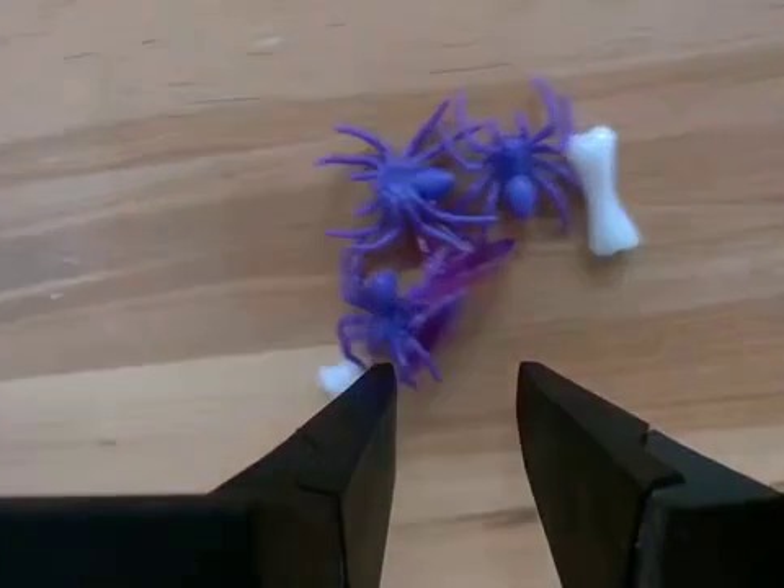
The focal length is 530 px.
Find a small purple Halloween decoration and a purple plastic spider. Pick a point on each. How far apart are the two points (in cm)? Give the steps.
Small purple Halloween decoration: pixel (400, 324), depth ≈ 11.4 cm
Purple plastic spider: pixel (518, 164), depth ≈ 10.3 cm
Gap across the image ≈ 3.9 cm
Depth gap = 11.4 − 10.3 = 1.1 cm
Distance = √(gap across the image² + depth gap²) = √(3.9² + 1.1²) = 4.1 cm
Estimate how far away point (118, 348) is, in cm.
12.4
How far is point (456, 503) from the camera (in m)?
0.13
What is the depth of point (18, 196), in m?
0.11
